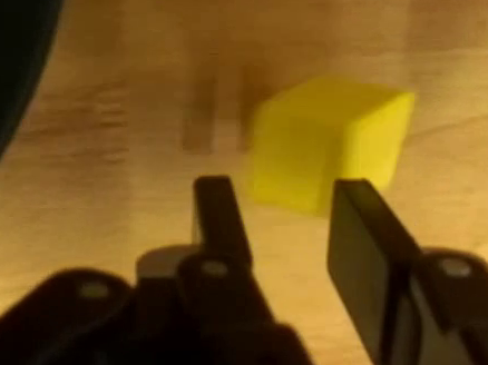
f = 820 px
Is the smaller-looking mustard block @ (332, 126) narrow enough for the robot's fingers, which open to 80 mm? Return JSON.
Answer: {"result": true}
Toward which side of the image, left or right, must the smaller-looking mustard block @ (332, 126) move to be horizontally centred? Return JSON.
Answer: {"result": "left"}
